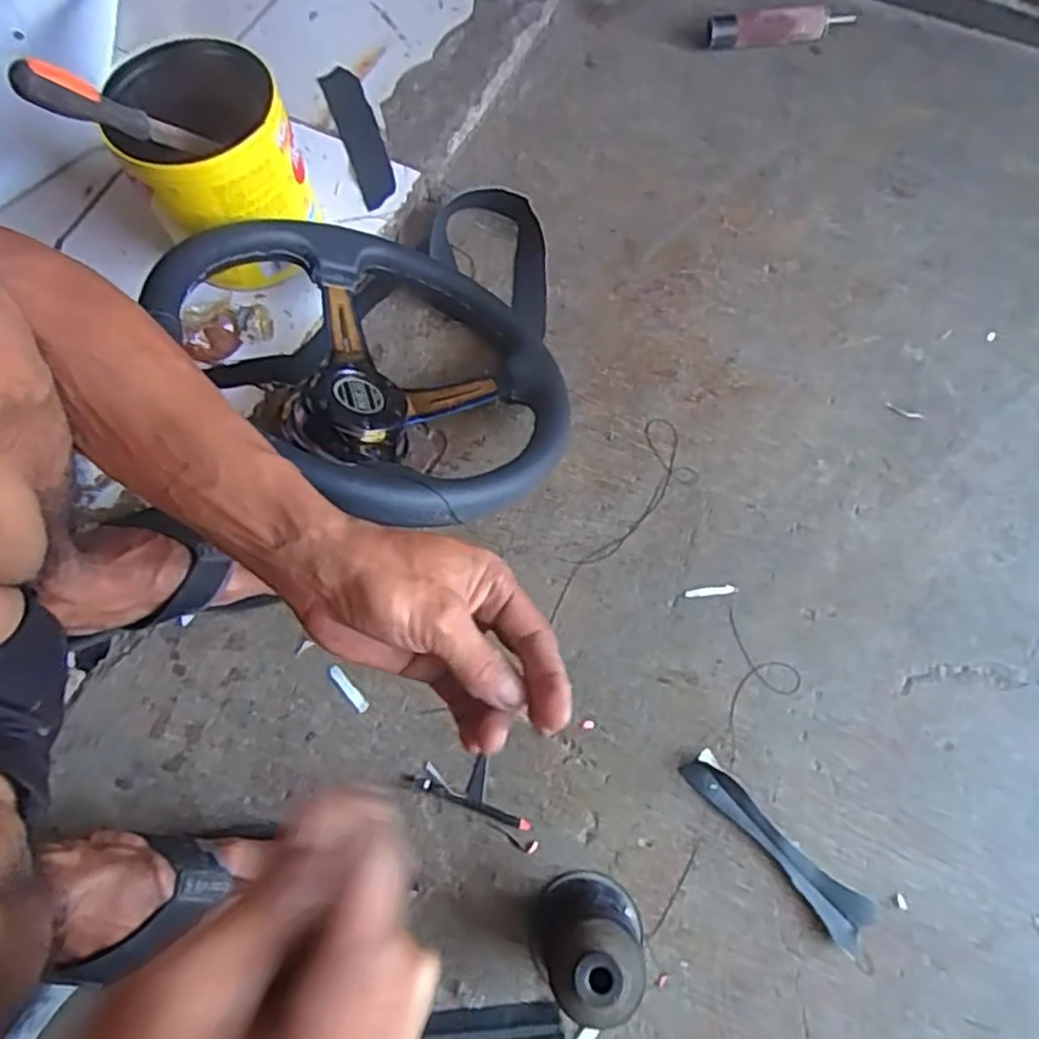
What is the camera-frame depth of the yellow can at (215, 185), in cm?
68.2
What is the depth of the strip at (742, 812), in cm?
54.9
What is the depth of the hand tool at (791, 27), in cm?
83.6
